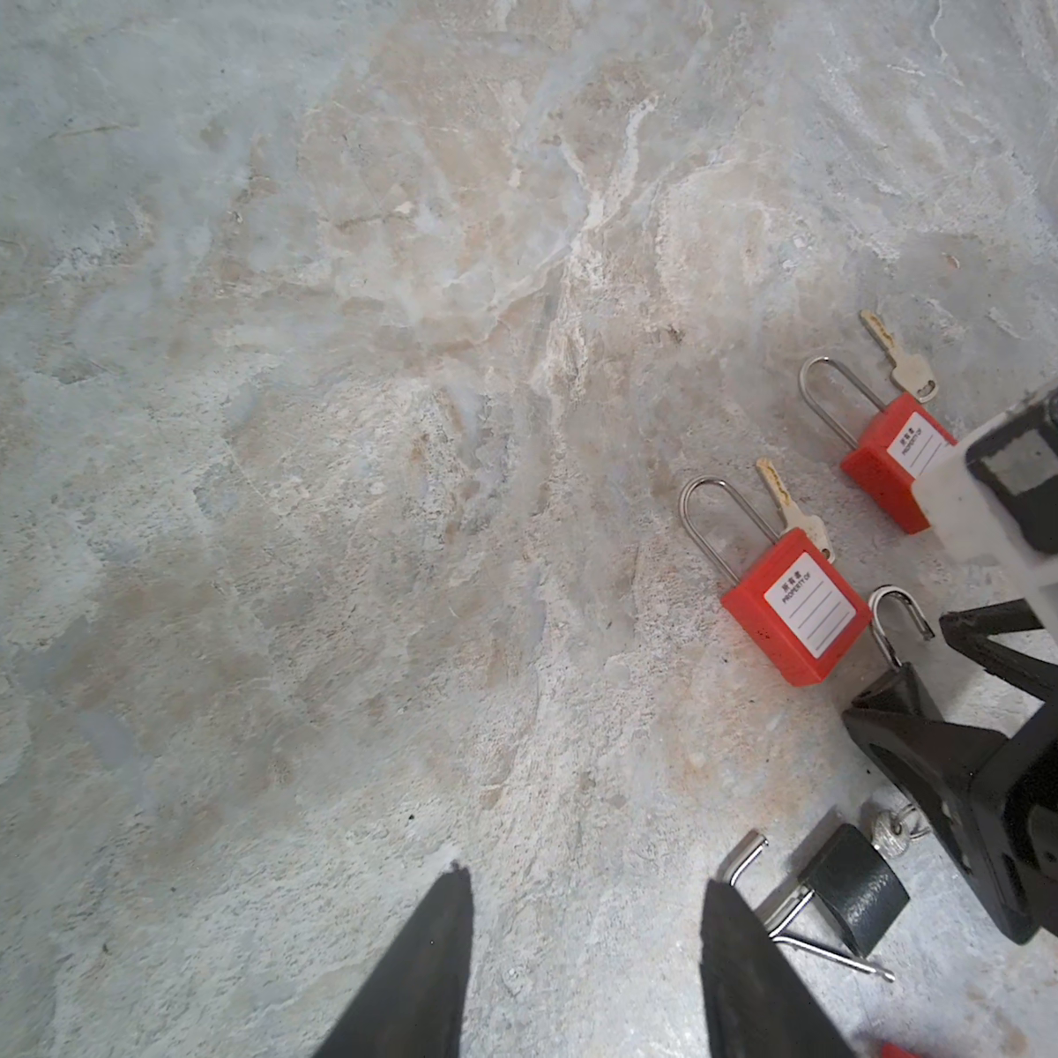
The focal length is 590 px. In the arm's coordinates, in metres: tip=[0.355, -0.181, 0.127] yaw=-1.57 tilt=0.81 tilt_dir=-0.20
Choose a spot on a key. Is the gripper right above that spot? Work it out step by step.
Key: at (798, 519)
Spot straight below the gripper: (506, 833)
Offset right in the picture ≈ 0.122 m
Offset up in the picture ≈ 0.116 m
Picture right, in the arm's axes = (cos(yaw), sin(yaw)) = (cos(-1.57), sin(-1.57)) = (0.001, -1.000)
Picture up, in the arm's axes = (-sin(yaw), cos(yaw)) = (1.000, 0.001)
Move = offset right * picture right + offset up * picture up = 0.122 * (0.001, -1.000) + 0.116 * (1.000, 0.001) = (0.116, -0.122) m
Goal = tip + move = (0.355, -0.181) + (0.116, -0.122) = (0.471, -0.303) m
Distance to move = sqrt(0.116^2 + (-0.122)^2) = 0.168 m
Lined up (within 0.02 m)? 0.168 >= 0.02, so no
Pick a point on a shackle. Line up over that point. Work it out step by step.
Shackle: at (697, 482)
Spot straight below the gripper: (506, 833)
Offset right in the picture ≈ 0.075 m
Offset up in the picture ≈ 0.128 m
Picture right, in the arm's axes = (cos(yaw), sin(yaw)) = (cos(-1.57), sin(-1.57)) = (0.001, -1.000)
Picture up, in the arm's axes = (-sin(yaw), cos(yaw)) = (1.000, 0.001)
Move = offset right * picture right + offset up * picture up = 0.075 * (0.001, -1.000) + 0.128 * (1.000, 0.001) = (0.128, -0.075) m
Goal = tip + move = (0.355, -0.181) + (0.128, -0.075) = (0.483, -0.256) m
Distance to move = sqrt(0.128^2 + (-0.075)^2) = 0.148 m
Already lined up (within 0.02 m)? 0.148 >= 0.02, so no
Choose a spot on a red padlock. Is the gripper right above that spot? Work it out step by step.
Red padlock: at (792, 600)
Spot straight below the gripper: (506, 833)
Offset right in the picture ≈ 0.105 m
Offset up in the picture ≈ 0.077 m
Picture right, in the arm's axes = (cos(yaw), sin(yaw)) = (cos(-1.57), sin(-1.57)) = (0.001, -1.000)
Picture up, in the arm's axes = (-sin(yaw), cos(yaw)) = (1.000, 0.001)
Move = offset right * picture right + offset up * picture up = 0.105 * (0.001, -1.000) + 0.077 * (1.000, 0.001) = (0.077, -0.105) m
Goal = tip + move = (0.355, -0.181) + (0.077, -0.105) = (0.432, -0.286) m
Distance to move = sqrt(0.077^2 + (-0.105)^2) = 0.130 m
Lined up (within 0.02 m)? 0.130 >= 0.02, so no
